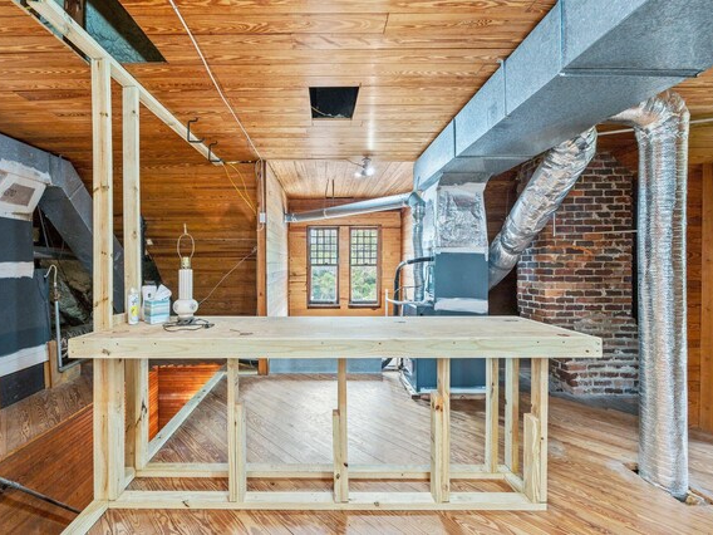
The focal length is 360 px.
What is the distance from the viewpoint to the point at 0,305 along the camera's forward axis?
2832 mm

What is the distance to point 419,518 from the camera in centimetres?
166

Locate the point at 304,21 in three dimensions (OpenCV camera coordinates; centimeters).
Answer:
(-23, -106, 154)

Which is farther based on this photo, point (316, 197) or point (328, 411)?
point (316, 197)

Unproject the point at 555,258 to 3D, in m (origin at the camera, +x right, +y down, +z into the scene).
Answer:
(1.85, -0.09, 3.39)

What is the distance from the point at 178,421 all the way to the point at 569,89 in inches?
116

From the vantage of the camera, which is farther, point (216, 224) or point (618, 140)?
point (216, 224)

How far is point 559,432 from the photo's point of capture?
99.3 inches

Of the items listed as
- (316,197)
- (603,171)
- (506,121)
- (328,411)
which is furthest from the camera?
(316,197)

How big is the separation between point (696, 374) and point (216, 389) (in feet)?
13.0

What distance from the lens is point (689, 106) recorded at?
7.50 ft

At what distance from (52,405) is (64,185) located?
196 cm

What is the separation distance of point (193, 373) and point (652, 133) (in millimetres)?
5369

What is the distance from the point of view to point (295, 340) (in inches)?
61.2

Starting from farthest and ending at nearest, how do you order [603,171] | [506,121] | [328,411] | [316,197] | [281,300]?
[316,197]
[281,300]
[603,171]
[328,411]
[506,121]

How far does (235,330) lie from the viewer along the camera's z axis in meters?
1.73

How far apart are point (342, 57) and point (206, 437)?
2390mm

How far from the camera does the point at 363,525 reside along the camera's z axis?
1608 mm

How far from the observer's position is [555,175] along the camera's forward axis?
2613 mm

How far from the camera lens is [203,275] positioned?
4.24m

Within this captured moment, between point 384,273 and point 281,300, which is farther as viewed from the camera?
point 384,273

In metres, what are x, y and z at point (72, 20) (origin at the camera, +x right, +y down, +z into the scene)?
(-1.18, -1.02, 1.47)

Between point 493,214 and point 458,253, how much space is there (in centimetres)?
130
